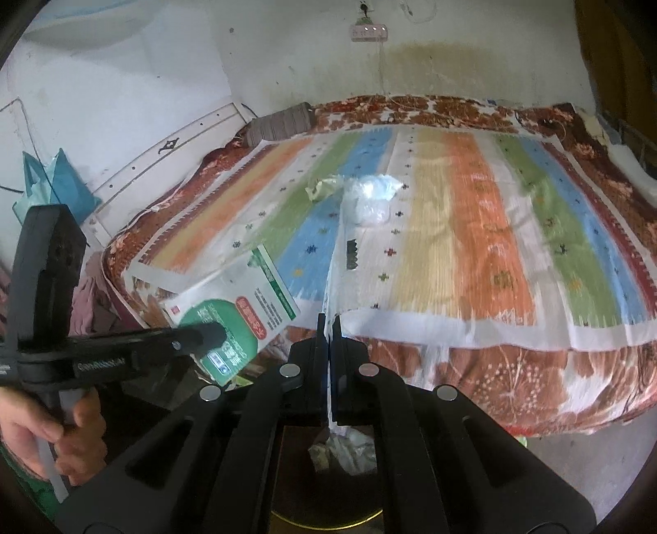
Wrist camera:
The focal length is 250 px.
Prompt: Which is the more faraway one, the striped bedspread at (473, 231) or the surface at (277, 247)? Answer in JSON.
Response: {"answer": "surface at (277, 247)"}

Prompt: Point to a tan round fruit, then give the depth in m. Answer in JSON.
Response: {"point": null, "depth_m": null}

Prompt: Find a grey pillow. Give the pixel, then the depth in m. Answer in JSON.
Response: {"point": [284, 121], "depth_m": 1.16}

Prompt: The surface at (286, 69) nearer to the lens than the surface at (430, 318)? Answer in JSON.
Response: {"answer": false}

